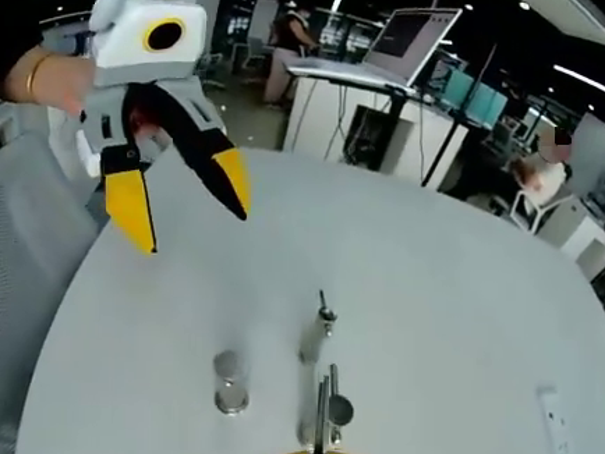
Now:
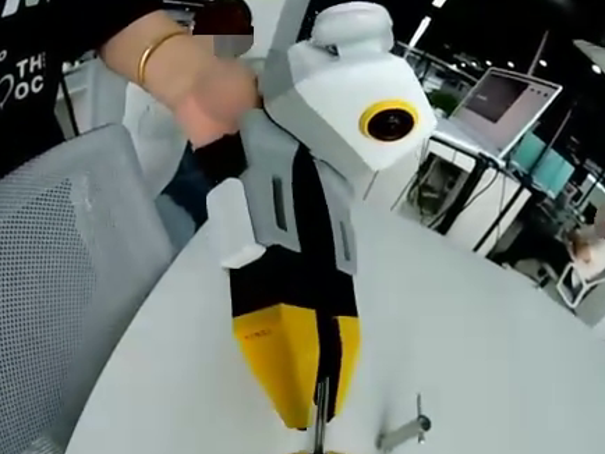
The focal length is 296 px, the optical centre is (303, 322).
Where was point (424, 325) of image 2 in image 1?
[342, 244]
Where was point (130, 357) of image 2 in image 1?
[67, 323]
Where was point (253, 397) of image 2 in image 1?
[172, 332]
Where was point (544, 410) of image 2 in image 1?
[497, 313]
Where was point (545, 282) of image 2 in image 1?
[499, 213]
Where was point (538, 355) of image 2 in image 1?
[482, 263]
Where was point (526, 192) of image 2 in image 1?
[462, 128]
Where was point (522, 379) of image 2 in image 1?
[464, 285]
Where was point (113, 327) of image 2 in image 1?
[54, 306]
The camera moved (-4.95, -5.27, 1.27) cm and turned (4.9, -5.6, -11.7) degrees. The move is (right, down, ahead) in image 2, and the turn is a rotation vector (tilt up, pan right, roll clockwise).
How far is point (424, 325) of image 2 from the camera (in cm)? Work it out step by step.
In image 1: (342, 244)
Lens distortion: too large to triangulate
Depth ≈ 33.6 cm
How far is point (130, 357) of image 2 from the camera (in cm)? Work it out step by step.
In image 1: (67, 323)
Lens distortion: too large to triangulate
Depth ≈ 22.2 cm
